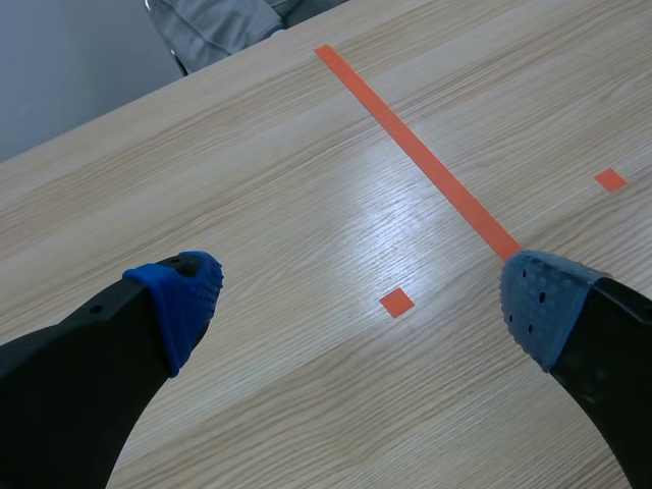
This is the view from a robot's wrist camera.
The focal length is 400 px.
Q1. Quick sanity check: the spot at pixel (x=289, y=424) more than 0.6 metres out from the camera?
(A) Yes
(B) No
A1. (B)

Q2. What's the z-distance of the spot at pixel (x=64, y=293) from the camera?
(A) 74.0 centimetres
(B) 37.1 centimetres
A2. (B)

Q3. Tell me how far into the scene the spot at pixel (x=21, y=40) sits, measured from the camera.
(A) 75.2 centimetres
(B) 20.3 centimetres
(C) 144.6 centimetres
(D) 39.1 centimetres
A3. (A)

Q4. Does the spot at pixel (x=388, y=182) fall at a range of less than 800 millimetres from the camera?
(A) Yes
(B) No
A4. (A)

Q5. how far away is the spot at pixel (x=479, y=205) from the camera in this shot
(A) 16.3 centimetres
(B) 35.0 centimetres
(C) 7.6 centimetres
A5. (B)

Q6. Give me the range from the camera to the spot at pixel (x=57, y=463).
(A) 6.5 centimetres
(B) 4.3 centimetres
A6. (A)

